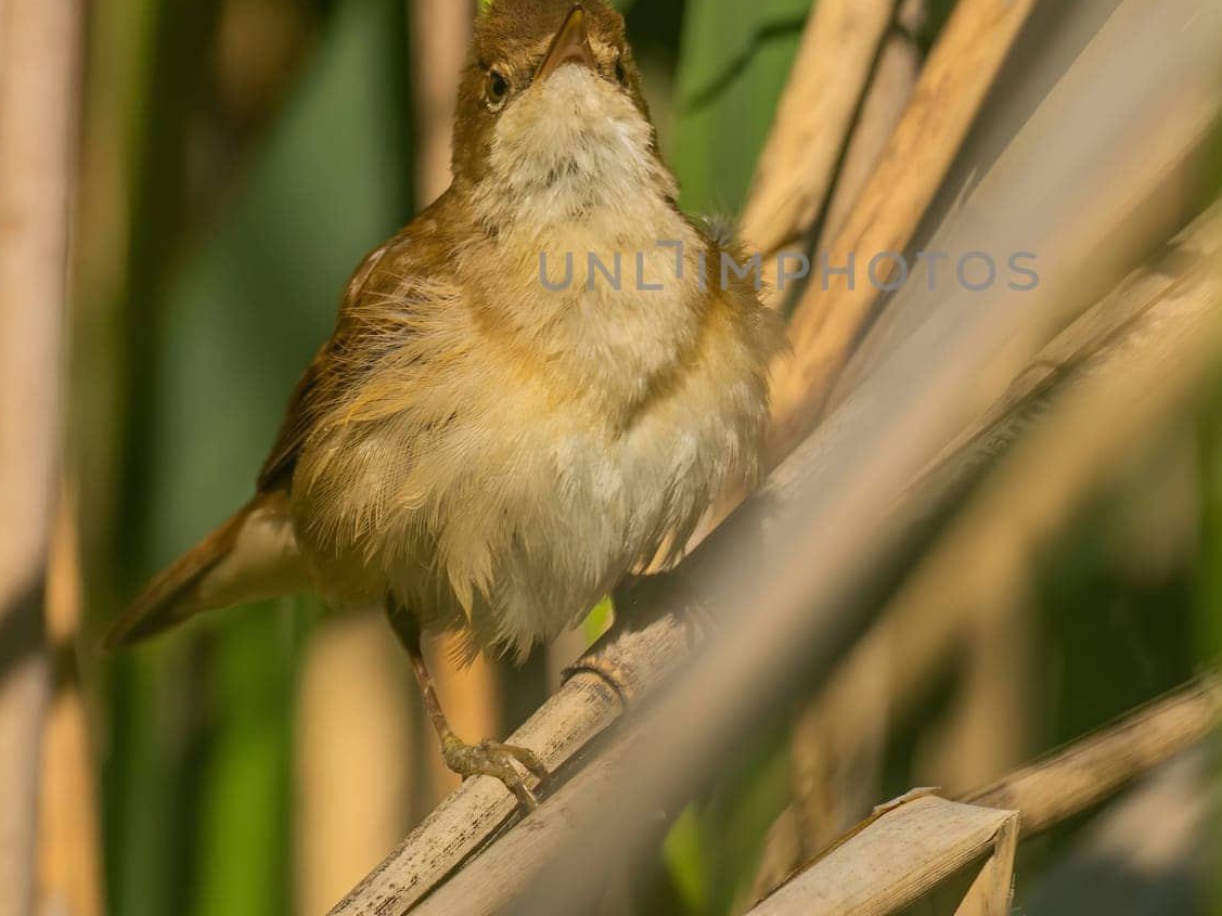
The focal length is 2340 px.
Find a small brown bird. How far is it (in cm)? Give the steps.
Location: (510, 378)
Edges: (391, 621), (620, 18)
Size in the image = √((620 - 391)² + (621 - 18)²) = 645 px
Actual size ≈ 6.9 cm
Depth = focal length × actual size / size in the image = 2340 × 6.9 / 645 = 25.0 cm
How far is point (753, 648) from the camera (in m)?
0.193
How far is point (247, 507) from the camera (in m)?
0.276
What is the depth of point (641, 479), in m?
0.248
